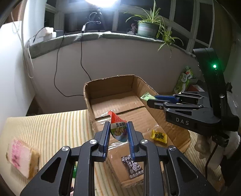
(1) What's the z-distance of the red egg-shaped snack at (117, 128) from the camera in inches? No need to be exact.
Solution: 4 inches
